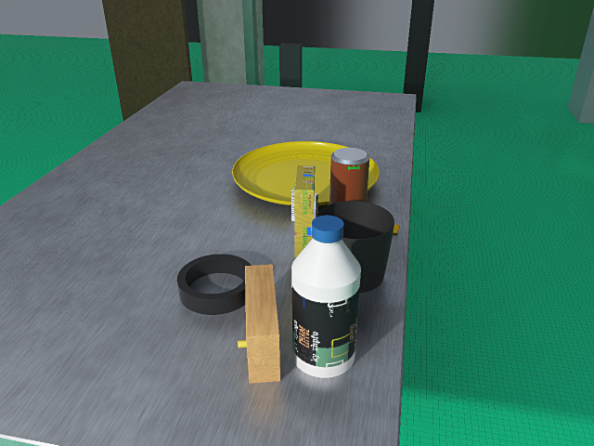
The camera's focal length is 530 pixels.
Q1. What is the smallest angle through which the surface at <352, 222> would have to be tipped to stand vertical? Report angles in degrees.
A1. 4°.

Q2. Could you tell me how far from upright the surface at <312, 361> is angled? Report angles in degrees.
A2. 0°.

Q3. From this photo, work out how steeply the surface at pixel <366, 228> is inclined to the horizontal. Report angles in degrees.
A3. 86°.

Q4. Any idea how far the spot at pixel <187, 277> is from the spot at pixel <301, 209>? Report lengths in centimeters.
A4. 17.0 cm.

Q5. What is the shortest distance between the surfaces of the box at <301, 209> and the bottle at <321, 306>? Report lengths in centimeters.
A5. 11.2 cm.

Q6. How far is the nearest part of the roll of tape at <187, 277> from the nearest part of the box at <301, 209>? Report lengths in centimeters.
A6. 5.7 cm.

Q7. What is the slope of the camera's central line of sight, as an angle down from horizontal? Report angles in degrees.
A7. 30°.

